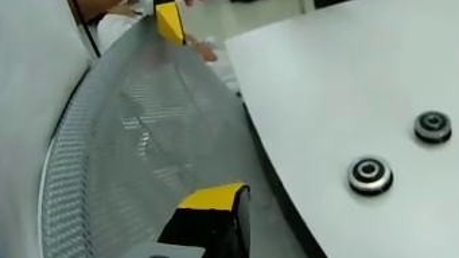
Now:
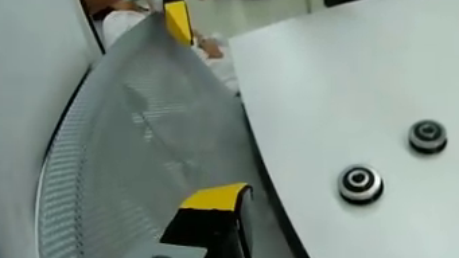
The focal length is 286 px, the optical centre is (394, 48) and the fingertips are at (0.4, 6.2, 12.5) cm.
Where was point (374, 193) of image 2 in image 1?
[384, 184]
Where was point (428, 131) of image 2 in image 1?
[433, 121]
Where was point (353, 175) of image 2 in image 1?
[362, 166]
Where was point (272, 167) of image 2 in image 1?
[277, 163]
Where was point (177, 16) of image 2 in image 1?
[169, 19]
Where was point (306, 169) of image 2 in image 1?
[313, 163]
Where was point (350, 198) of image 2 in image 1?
[360, 189]
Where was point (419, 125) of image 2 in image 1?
[424, 116]
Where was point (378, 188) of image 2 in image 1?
[388, 179]
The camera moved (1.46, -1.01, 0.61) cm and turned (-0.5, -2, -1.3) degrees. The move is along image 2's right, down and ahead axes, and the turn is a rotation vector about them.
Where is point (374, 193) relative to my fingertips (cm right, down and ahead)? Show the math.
In image 1: (384, 184)
Lens distortion: noticeable, but triangulation still works here
Without the rotation = (384, 184) rotated by (0.5, 2, 1.3) degrees = (391, 181)
Shift in x = 391 - 374 = 17 px
Pixels from centre = 391 - 394 = -3 px
Depth = (focal length * move right - pixels from centre * move ahead) / shift = (286 * 1.46 - (-3) * 0.61) / 17 = (417.56 - (-1.83)) / 17 = 419.39 / 17 = 24.7 cm
Right of the camera ~ -1.8 cm
Down from the camera ~ 13.8 cm
Offset = (right, down, depth) - fingertips = (-1.8, 13.8, 24.7) - (0.4, 6.2, 12.5) = (-2.2, 7.6, 12.2) cm
Would closing now pinch that exact spot? no
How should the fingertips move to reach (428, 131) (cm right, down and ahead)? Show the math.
In image 1: (433, 121)
Lens distortion: small
Without the rotation = (433, 121) rotated by (0.5, 2, 1.3) degrees = (441, 120)
Shift in x = 441 - 428 = 13 px
Pixels from centre = 441 - 394 = 47 px
Depth = (focal length * move right - pixels from centre * move ahead) / shift = (286 * 1.46 - 47 * 0.61) / 13 = (417.56 - 28.67) / 13 = 388.89 / 13 = 29.9 cm
Right of the camera ~ 3.8 cm
Down from the camera ~ 8.9 cm
Offset = (right, down, depth) - fingertips = (3.8, 8.9, 29.9) - (0.4, 6.2, 12.5) = (3.4, 2.7, 17.4) cm
Would closing now pinch that exact spot? no
